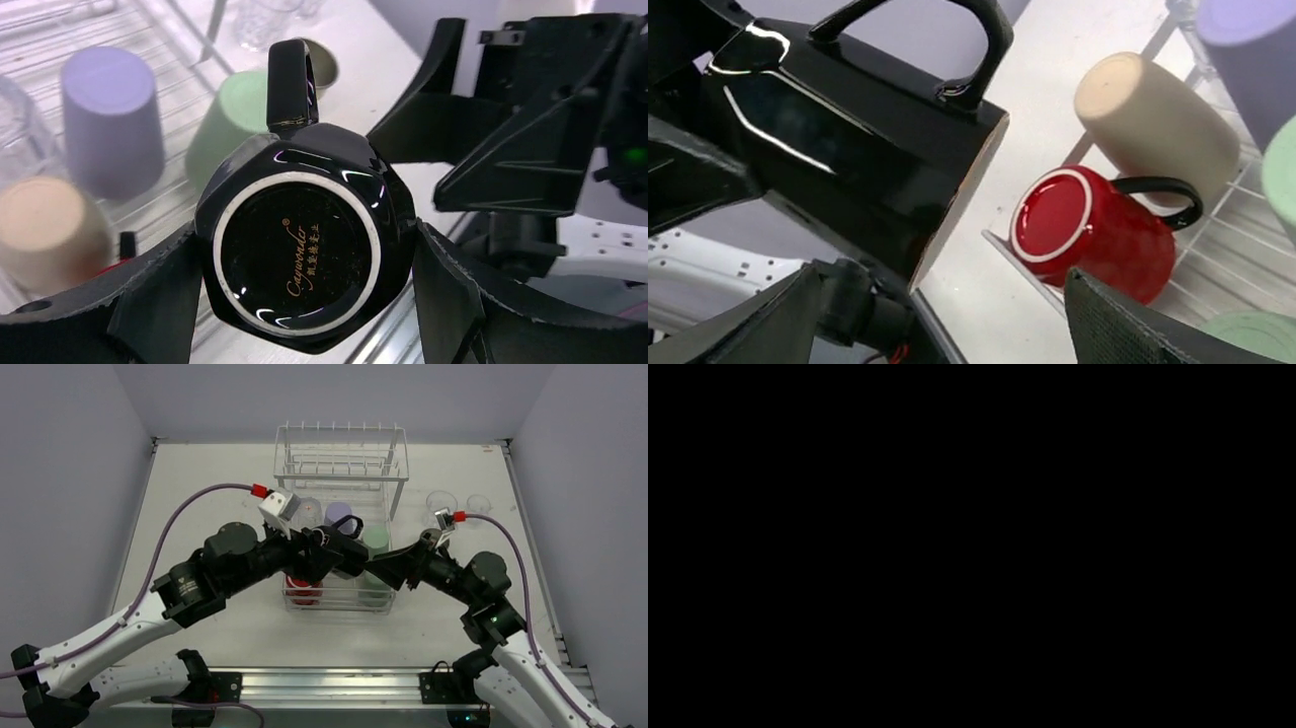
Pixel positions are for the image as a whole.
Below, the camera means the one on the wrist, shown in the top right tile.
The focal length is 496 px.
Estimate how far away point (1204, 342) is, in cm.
8.6
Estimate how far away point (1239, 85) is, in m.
0.236
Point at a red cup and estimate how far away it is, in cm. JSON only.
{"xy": [1097, 233], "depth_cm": 29.5}
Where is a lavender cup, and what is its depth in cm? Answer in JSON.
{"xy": [1274, 21], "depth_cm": 20.9}
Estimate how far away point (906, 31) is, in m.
0.770
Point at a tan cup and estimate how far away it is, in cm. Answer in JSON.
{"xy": [1154, 127], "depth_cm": 30.2}
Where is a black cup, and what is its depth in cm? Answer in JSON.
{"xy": [848, 147], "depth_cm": 15.9}
